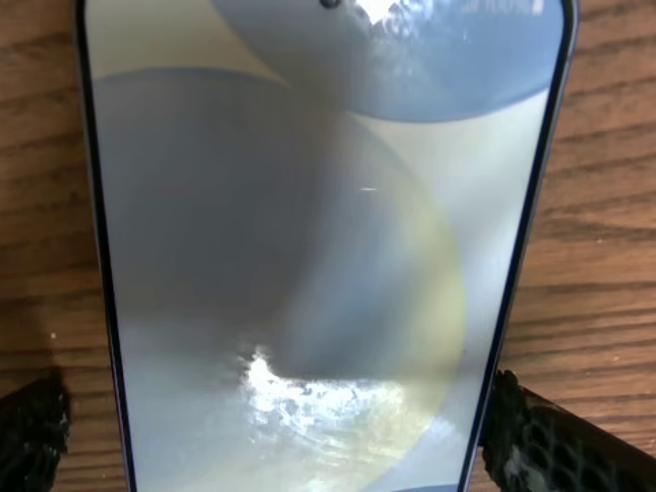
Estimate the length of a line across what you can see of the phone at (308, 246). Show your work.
True size ~ 7.6 cm
Edges: (99, 246), (522, 246)
Size in the image = 522 - 99 = 423 px
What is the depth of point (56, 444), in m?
0.093
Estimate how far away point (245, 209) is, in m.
0.075
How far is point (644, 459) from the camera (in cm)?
6.3
